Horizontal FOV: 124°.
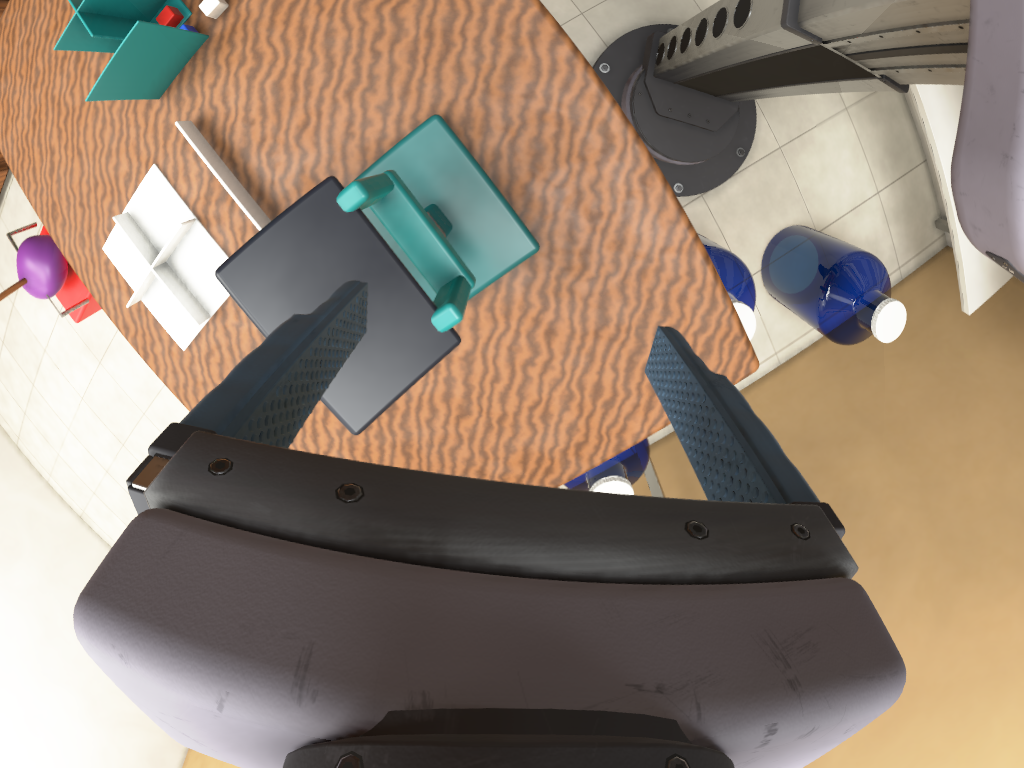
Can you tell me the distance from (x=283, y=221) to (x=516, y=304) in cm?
28.4

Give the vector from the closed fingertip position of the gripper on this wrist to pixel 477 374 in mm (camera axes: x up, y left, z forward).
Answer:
(-14, 41, 353)

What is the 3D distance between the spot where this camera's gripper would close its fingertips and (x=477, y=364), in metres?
0.35

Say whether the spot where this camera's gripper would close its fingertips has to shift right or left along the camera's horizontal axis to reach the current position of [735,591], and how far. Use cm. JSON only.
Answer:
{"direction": "right", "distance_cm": 3.5}

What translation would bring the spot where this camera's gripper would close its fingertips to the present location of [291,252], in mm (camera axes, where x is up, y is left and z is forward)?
(65, 150, 85)

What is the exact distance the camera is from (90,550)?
187.8cm

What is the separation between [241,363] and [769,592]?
0.14m

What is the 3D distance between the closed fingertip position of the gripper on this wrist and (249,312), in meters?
0.20

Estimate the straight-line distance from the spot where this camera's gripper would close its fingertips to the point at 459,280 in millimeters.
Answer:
199

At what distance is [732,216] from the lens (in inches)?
47.70

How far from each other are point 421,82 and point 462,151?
0.09 metres

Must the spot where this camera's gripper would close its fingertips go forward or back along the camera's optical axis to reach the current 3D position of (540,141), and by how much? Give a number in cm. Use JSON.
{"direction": "forward", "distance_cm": 22.7}

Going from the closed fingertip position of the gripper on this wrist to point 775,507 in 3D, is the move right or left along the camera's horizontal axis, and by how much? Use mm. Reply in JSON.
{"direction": "right", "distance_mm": 53}

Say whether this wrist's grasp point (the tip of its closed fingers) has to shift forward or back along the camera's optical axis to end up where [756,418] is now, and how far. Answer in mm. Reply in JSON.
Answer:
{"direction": "back", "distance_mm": 67}

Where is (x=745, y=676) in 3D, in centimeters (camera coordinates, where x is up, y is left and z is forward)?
(-3.9, -3.1, 4.9)

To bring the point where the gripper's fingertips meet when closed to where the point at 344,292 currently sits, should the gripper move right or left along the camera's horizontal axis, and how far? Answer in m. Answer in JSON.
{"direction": "left", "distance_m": 0.067}

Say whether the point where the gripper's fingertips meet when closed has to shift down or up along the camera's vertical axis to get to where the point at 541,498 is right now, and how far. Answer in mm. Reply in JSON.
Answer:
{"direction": "down", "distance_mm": 44}

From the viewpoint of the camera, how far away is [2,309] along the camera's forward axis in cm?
129.2

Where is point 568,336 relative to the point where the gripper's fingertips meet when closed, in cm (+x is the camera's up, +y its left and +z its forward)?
(2.9, -6.5, 33.0)

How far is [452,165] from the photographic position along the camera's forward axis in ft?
1.42
